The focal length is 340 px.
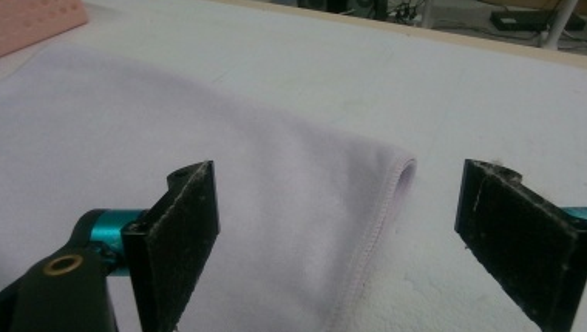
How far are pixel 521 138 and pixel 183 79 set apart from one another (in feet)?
0.971

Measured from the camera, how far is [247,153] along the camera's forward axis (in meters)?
0.245

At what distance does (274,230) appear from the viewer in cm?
19.5

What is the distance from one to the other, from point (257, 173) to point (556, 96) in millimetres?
259

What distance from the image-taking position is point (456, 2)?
2.133m

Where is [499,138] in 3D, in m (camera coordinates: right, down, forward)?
(0.152, -0.020, 0.241)

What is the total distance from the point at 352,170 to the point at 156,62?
0.255 m

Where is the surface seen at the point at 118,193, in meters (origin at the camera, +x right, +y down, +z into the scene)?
(-0.116, 0.019, 0.224)

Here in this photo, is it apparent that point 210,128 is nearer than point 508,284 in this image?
No

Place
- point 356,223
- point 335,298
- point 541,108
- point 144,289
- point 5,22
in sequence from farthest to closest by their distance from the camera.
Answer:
point 5,22 → point 541,108 → point 356,223 → point 335,298 → point 144,289

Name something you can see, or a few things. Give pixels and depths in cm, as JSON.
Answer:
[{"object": "towel", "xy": [390, 207], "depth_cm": 20.2}]

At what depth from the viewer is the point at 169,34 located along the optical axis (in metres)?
0.413

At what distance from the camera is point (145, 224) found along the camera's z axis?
0.069 m

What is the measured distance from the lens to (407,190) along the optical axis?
211mm

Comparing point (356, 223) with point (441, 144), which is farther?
point (441, 144)

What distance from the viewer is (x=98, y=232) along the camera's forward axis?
0.073 metres

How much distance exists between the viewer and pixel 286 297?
0.545 feet

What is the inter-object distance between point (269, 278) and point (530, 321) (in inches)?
4.91
